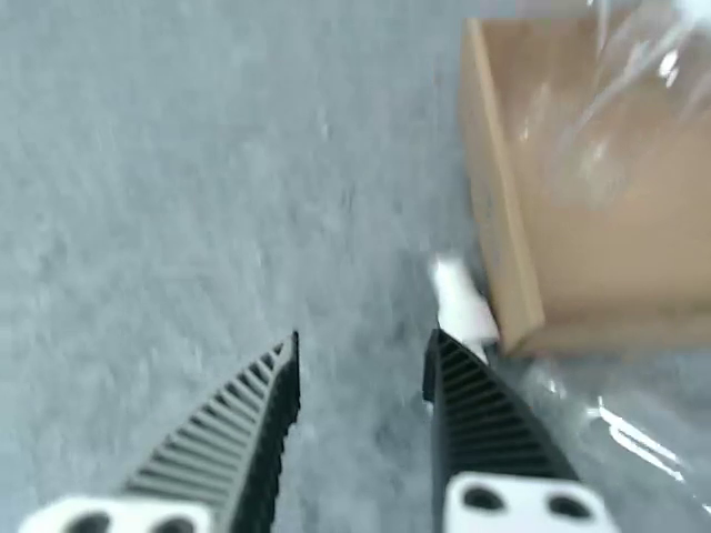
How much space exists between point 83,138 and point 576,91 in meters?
0.272

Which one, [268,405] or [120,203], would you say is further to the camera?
[120,203]

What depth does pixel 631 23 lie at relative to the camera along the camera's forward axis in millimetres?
170

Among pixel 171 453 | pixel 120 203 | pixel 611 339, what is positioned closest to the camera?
pixel 171 453

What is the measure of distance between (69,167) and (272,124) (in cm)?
11.3

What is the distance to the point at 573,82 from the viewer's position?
0.264m

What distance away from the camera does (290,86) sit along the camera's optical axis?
29.2 cm

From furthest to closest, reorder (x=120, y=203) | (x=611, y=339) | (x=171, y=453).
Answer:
(x=120, y=203)
(x=611, y=339)
(x=171, y=453)

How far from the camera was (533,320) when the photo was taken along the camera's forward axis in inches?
6.90

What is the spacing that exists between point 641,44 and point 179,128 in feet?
0.740

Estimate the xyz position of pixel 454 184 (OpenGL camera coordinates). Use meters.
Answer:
(0.052, 0.043, -0.258)

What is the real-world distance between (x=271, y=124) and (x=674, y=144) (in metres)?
0.213

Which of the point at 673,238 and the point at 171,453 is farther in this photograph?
the point at 673,238

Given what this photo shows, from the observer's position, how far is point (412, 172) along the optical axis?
0.263 meters

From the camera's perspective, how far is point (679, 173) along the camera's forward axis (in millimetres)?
253

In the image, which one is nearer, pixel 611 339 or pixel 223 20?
pixel 611 339

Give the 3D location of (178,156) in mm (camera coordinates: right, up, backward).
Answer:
(-96, 62, -275)

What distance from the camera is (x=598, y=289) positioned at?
0.232 metres

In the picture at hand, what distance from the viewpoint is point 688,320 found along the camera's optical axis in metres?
0.173

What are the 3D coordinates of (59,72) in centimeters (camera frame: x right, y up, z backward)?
(-18.0, 11.9, -30.5)

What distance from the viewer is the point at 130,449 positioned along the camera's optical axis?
21.4cm

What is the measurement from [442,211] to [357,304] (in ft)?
0.214

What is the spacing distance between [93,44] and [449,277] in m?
0.266
